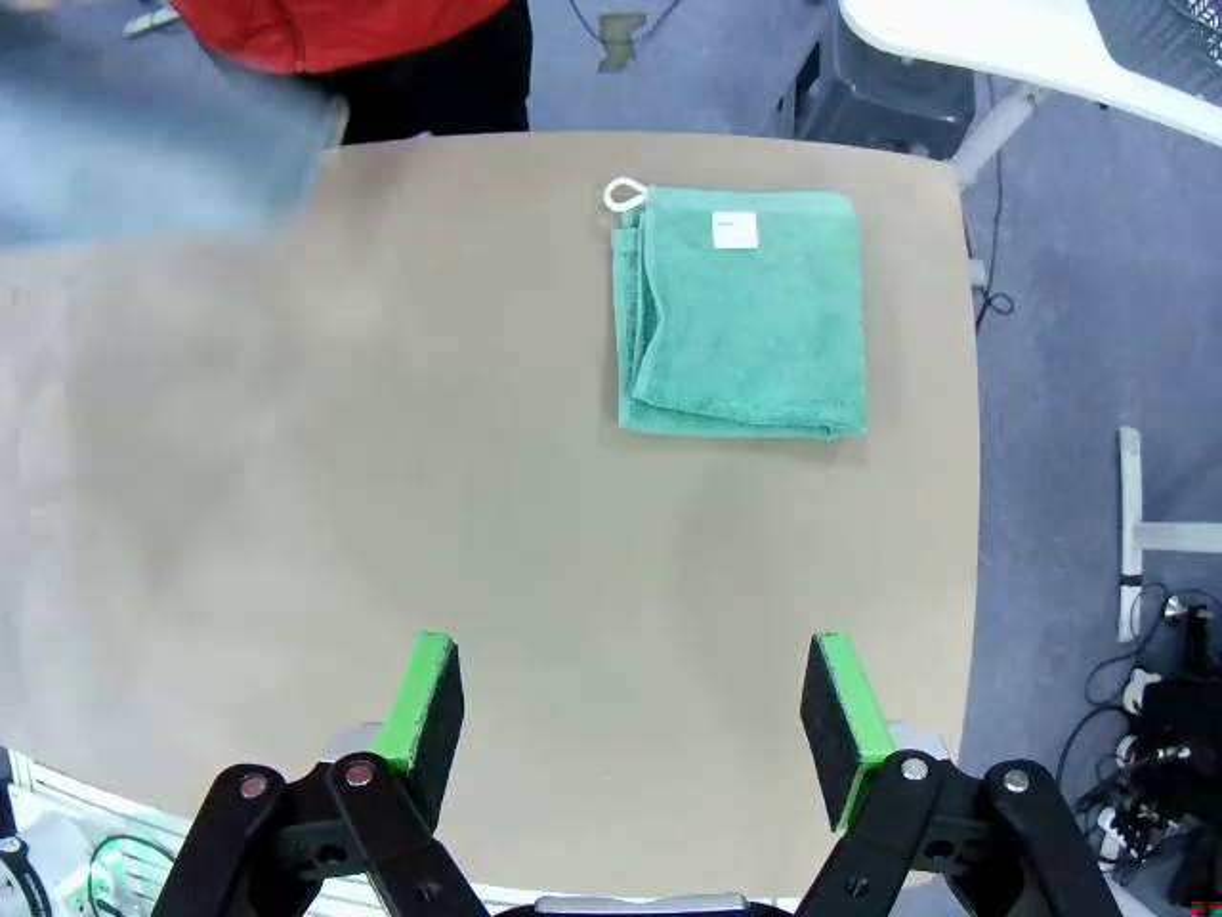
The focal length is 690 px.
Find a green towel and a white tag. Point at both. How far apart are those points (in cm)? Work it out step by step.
Green towel: pixel (739, 342), depth ≈ 46.8 cm
White tag: pixel (736, 230), depth ≈ 47.9 cm
Gap in the image plane ≈ 8.7 cm
Depth gap = 47.9 − 46.8 = 1.1 cm
Straight-line distance = √(gap in the image plane² + depth gap²) = √(8.7² + 1.1²) = 8.8 cm
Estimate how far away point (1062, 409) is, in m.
1.35
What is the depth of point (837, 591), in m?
0.48
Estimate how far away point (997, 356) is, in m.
1.37
